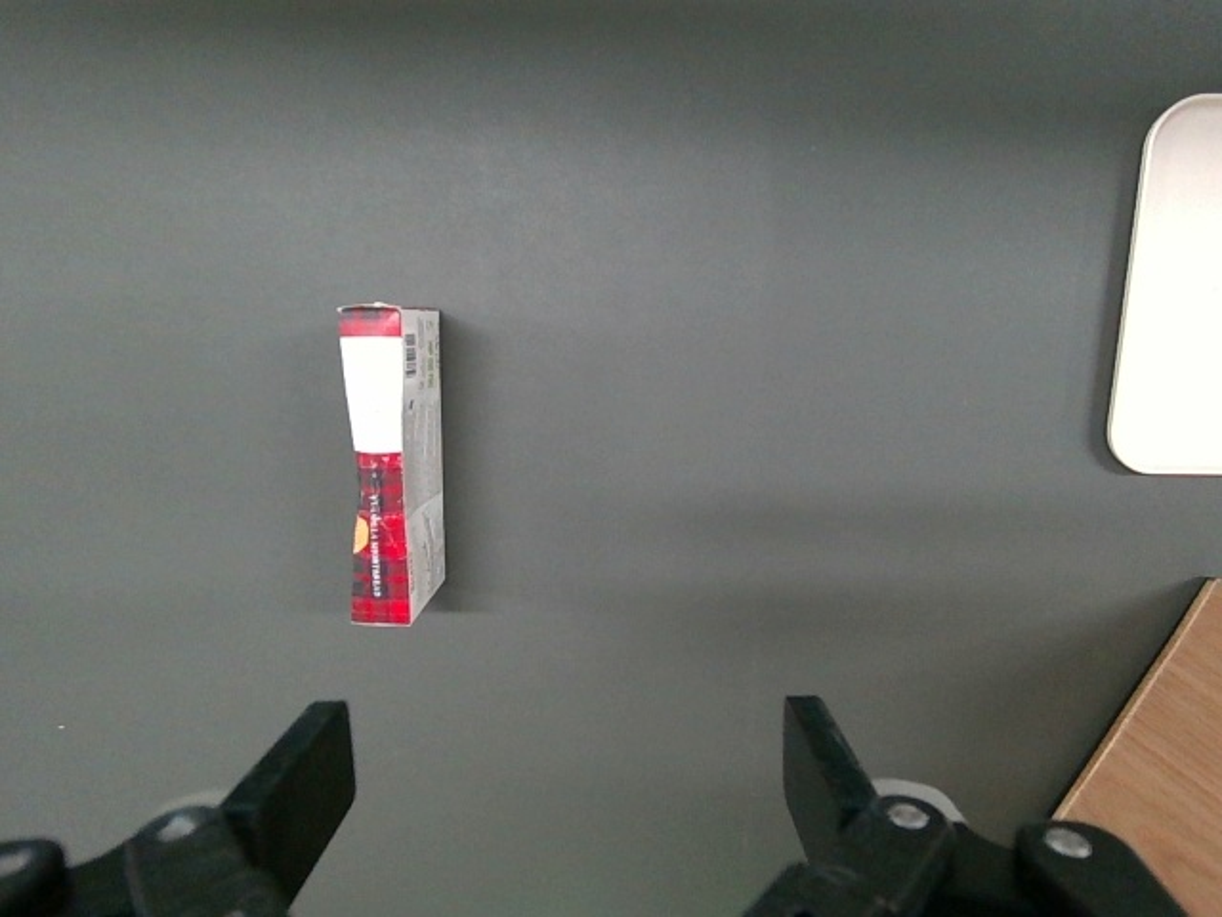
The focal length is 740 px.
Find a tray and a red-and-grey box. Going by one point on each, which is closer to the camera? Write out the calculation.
Tray: pixel (1169, 287), depth ≈ 52.6 cm
Red-and-grey box: pixel (392, 467), depth ≈ 45.7 cm
Comparison: 45.7 < 52.6
Answer: red-and-grey box
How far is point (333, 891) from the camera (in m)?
0.63
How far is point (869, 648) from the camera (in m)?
0.58
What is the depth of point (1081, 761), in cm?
59.6
